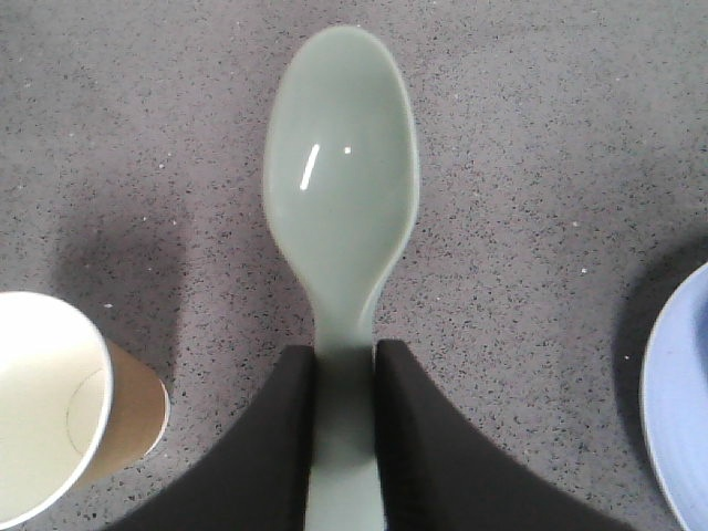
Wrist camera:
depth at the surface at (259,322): 35.5 cm
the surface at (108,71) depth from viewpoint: 42.1 cm
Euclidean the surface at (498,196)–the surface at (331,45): 27.3 cm
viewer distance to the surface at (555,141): 40.0 cm
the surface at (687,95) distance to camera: 41.4 cm
